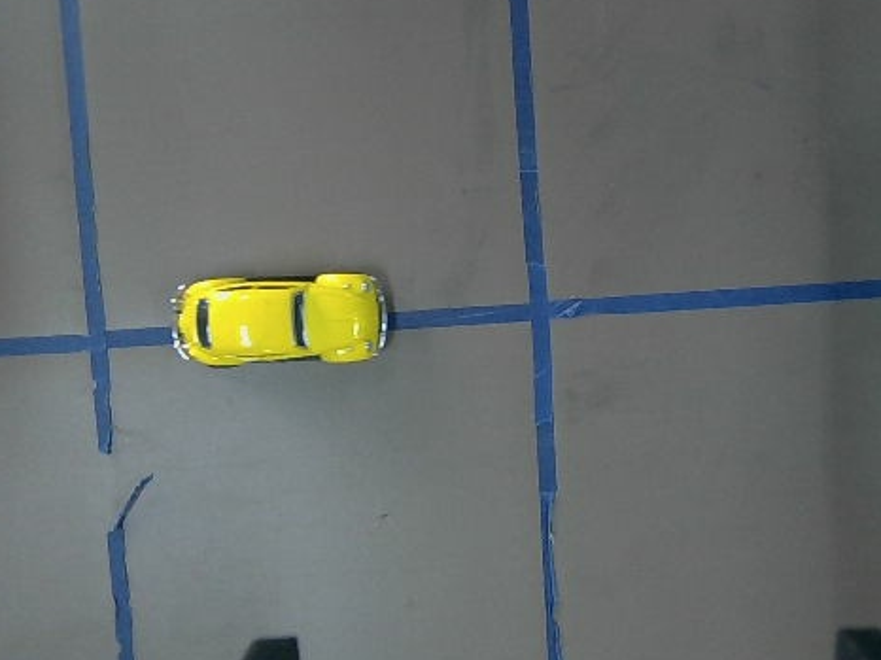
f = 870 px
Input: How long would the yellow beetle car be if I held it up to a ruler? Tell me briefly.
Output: Around 11.5 centimeters, longest side.
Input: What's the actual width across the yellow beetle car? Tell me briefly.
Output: Roughly 4.6 centimeters.
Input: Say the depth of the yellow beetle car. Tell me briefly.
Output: Somewhere near 44.7 centimeters.
